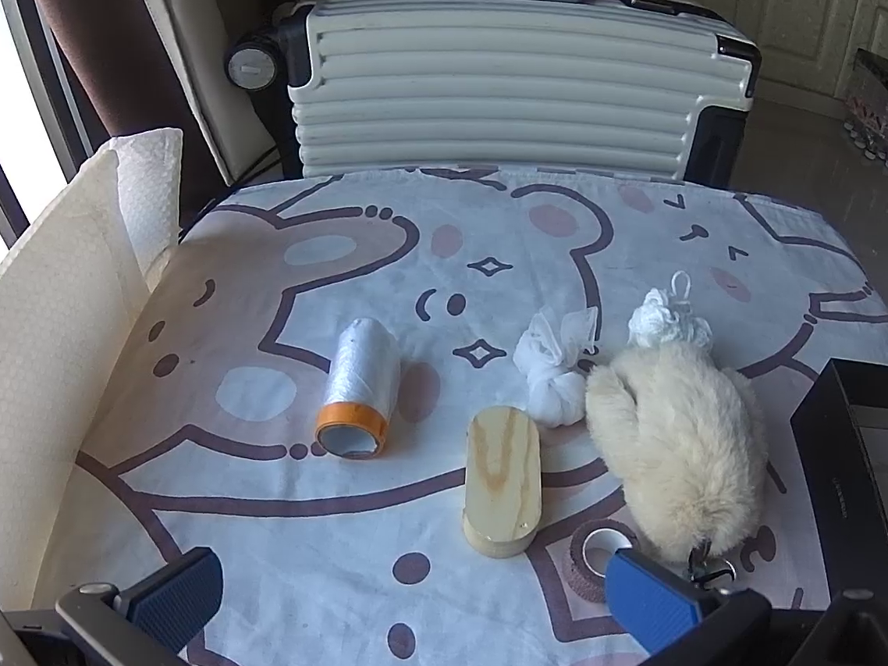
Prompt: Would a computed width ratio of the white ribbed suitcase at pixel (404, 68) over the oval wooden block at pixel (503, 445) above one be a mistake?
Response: no

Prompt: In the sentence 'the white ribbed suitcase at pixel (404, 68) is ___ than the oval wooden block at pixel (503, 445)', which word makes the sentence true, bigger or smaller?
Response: bigger

